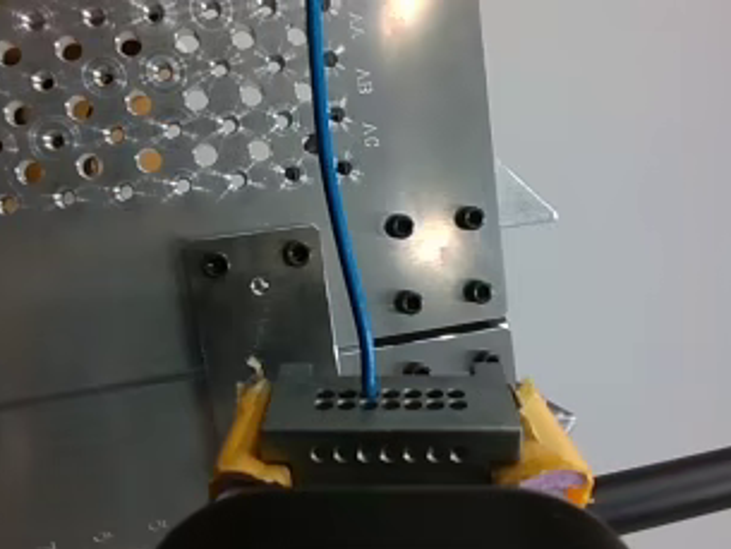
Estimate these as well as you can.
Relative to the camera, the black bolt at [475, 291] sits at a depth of 29.0cm.
